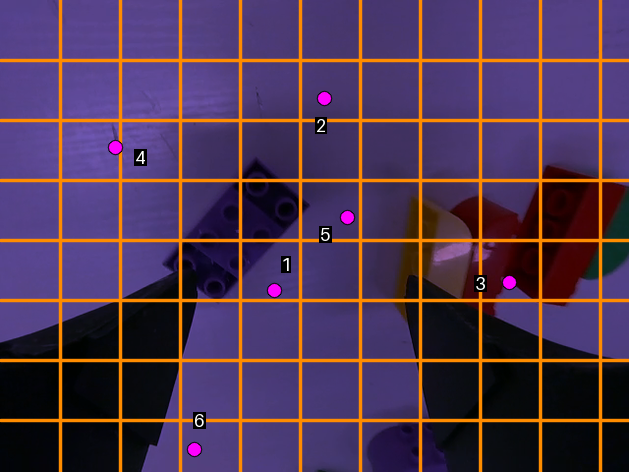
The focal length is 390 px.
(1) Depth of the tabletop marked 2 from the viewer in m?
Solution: 0.173 metres
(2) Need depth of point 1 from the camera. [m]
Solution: 0.204 metres
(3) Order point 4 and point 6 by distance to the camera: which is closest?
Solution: point 4
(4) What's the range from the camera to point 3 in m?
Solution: 0.223 metres
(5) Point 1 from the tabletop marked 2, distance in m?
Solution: 0.098 metres
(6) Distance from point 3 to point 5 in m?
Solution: 0.107 metres
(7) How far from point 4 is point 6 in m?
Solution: 0.183 metres
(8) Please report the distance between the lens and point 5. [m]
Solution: 0.195 metres
